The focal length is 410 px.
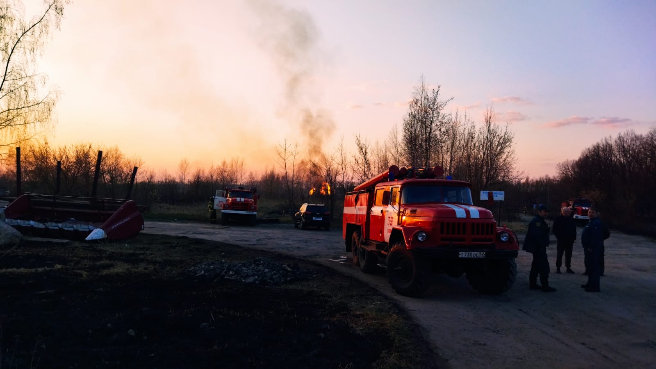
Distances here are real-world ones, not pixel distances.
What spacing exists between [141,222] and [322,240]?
27.4 ft

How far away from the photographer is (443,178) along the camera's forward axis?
411 inches

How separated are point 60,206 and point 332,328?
1425 cm

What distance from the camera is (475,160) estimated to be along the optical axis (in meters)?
30.1

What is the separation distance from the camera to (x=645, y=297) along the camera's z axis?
8.77 m

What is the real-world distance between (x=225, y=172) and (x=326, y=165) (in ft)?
112

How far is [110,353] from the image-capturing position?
4406mm

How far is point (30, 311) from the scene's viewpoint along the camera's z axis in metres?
5.75

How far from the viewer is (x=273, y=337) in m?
5.25

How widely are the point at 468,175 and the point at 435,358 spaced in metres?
26.3

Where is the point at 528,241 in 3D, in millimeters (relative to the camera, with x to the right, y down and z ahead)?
(4624, 1308, 9422)

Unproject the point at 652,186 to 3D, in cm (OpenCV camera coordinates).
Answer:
(3849, 27, 4856)

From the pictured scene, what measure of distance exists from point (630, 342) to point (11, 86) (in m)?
21.6

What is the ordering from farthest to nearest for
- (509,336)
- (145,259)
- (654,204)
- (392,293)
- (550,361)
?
1. (654,204)
2. (145,259)
3. (392,293)
4. (509,336)
5. (550,361)

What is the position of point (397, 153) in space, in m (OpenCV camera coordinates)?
(5.23, -2.32, 30.59)

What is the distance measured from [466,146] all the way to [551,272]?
19875 millimetres

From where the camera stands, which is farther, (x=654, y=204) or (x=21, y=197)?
(x=654, y=204)

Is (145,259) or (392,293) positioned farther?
(145,259)

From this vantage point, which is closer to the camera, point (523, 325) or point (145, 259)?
point (523, 325)

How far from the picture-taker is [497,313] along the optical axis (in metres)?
7.36

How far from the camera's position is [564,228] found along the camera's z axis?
11.5 metres

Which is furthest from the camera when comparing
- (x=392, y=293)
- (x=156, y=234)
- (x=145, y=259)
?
(x=156, y=234)

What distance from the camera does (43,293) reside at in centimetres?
680
